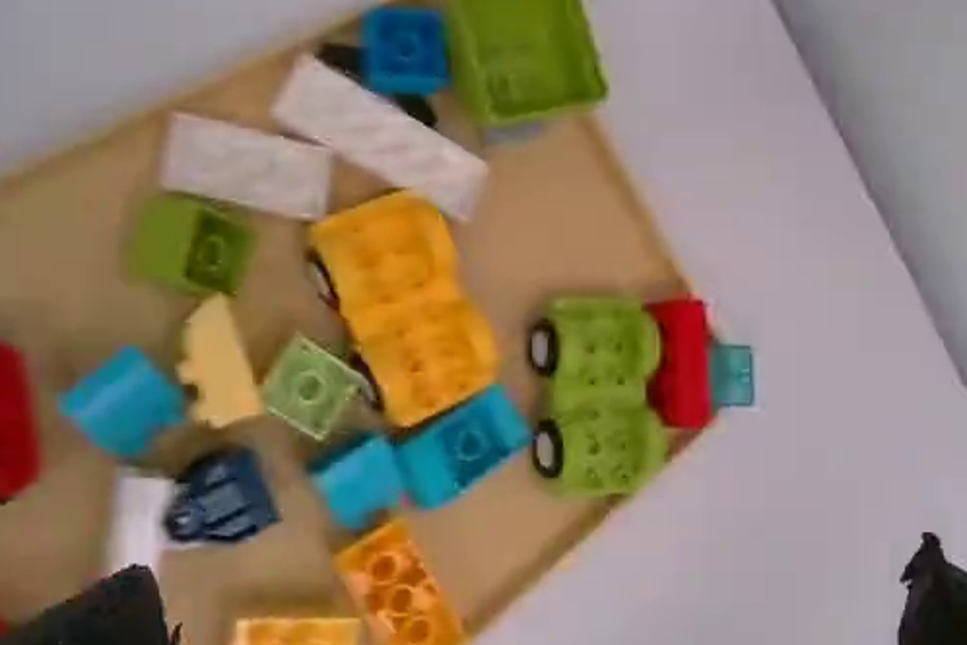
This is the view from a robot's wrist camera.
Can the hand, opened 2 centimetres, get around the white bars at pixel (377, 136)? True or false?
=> False.
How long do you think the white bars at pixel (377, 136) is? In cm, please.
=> 9.8 centimetres.
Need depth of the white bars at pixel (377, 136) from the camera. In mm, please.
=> 341 millimetres.
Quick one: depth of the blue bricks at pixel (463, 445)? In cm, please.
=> 34.2 centimetres.
